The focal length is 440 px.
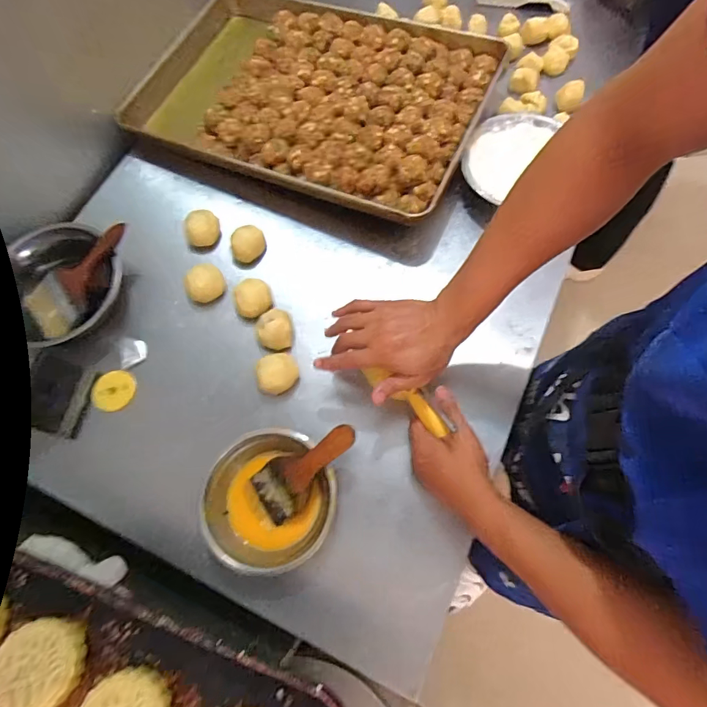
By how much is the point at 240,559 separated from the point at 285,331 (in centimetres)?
29.4

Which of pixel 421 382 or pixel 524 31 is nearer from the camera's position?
pixel 421 382

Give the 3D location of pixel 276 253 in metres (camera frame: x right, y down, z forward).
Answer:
(-0.121, -0.157, 0.690)

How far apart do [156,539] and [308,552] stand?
212mm

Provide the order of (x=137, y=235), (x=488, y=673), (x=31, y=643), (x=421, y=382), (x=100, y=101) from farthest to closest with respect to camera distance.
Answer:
(x=488, y=673)
(x=100, y=101)
(x=137, y=235)
(x=421, y=382)
(x=31, y=643)

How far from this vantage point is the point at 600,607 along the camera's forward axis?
0.346m

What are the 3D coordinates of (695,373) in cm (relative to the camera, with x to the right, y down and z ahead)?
(18.6, 1.1, 24.0)

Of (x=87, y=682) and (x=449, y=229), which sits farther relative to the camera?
(x=449, y=229)

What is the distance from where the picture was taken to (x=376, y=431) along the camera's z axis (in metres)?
0.600

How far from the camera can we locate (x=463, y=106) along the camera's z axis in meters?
0.705

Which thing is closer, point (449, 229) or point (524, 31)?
point (449, 229)

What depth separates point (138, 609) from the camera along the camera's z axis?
1.158ft

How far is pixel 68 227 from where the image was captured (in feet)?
2.227

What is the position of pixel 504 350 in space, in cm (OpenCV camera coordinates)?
(21.9, -0.4, 64.1)

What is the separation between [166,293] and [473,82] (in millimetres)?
608

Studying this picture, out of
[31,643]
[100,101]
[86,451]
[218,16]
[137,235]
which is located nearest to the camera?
[31,643]

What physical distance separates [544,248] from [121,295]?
0.591 metres

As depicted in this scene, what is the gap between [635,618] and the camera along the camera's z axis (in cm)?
33.2

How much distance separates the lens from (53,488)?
1.914ft

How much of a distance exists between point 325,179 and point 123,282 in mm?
345

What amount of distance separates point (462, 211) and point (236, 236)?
1.193 feet

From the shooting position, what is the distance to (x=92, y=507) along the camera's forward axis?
0.581m

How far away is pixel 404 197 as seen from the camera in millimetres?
656
